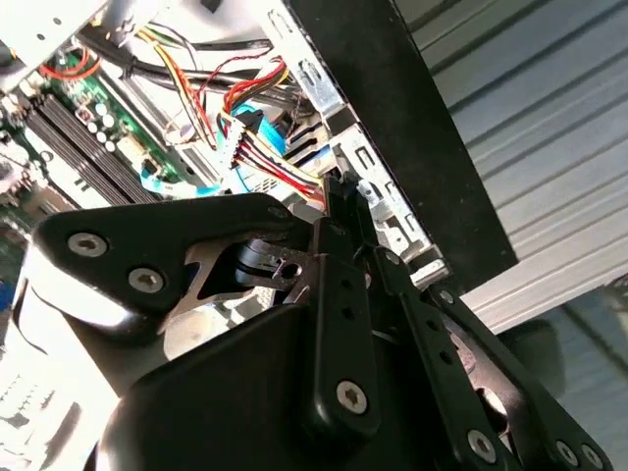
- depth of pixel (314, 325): 0.078 m.
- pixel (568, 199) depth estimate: 0.406 m.
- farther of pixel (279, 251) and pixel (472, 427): Pixel (279, 251).
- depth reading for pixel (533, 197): 0.402 m.
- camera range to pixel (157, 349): 0.073 m.
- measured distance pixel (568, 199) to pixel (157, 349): 0.452 m.
